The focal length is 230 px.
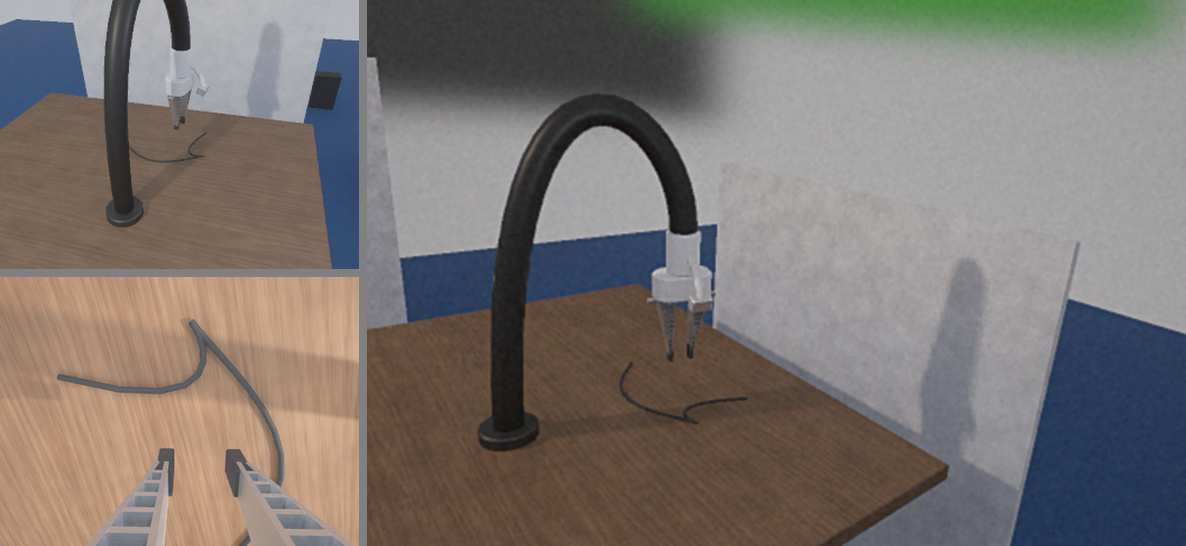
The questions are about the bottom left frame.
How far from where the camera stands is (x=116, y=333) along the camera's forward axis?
199mm

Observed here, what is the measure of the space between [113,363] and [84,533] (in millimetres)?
199

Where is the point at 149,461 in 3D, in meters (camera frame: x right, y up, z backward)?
(-0.030, -0.051, -0.235)

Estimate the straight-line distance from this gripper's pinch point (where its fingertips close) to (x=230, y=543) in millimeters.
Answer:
186

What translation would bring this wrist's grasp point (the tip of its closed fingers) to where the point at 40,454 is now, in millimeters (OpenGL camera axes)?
(-153, -16, -105)

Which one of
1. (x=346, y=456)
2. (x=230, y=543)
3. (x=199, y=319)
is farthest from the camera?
(x=230, y=543)

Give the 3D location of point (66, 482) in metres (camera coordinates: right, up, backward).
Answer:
(-0.121, -0.075, -0.246)

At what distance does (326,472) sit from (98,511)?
0.244 m

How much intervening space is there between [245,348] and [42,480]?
24.3cm

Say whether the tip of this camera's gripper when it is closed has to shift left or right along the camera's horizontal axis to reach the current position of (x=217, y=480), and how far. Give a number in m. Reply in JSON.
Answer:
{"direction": "right", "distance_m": 0.028}

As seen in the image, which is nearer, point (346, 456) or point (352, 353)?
point (352, 353)

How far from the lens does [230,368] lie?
0.652ft

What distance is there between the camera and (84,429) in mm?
227

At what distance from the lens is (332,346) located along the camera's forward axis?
7.72 inches

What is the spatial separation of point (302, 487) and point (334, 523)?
2.39 inches

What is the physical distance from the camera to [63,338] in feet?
0.661

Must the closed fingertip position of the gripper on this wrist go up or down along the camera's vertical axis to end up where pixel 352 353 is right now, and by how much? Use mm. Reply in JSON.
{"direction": "up", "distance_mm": 77}

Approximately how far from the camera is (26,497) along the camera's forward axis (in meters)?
0.253

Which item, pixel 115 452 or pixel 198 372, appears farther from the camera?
pixel 115 452

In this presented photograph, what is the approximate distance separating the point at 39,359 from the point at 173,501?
0.190 meters

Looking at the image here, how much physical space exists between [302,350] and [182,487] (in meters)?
0.173

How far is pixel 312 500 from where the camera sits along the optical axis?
0.794 ft

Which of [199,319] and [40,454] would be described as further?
[40,454]

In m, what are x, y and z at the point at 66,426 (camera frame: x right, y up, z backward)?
(-0.111, -0.015, -0.226)

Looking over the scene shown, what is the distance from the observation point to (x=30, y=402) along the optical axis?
22.0cm

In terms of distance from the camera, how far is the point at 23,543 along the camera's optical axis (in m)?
0.273

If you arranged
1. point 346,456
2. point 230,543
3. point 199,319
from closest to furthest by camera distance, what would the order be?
point 199,319 < point 346,456 < point 230,543
